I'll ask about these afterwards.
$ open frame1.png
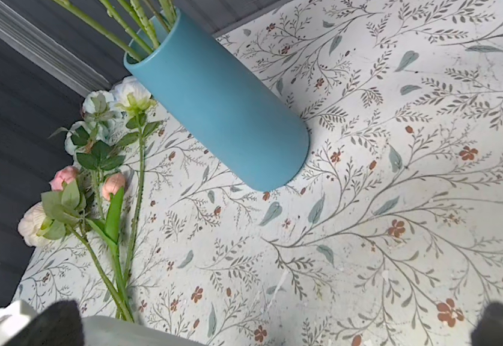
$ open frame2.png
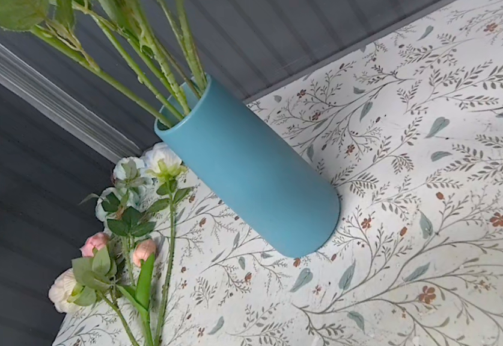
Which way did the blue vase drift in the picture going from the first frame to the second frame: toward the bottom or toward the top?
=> Toward the bottom.
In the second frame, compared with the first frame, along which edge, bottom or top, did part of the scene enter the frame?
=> Top.
